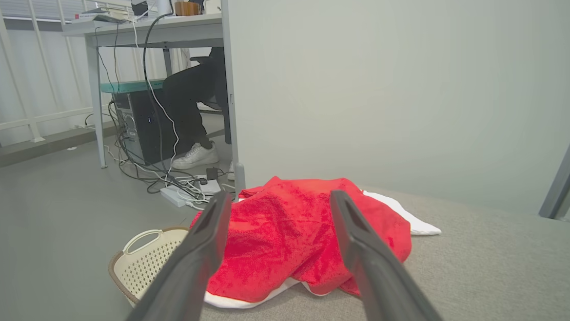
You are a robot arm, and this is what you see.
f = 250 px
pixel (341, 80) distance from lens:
74 cm
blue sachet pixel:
not found
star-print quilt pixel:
can't see any star-print quilt
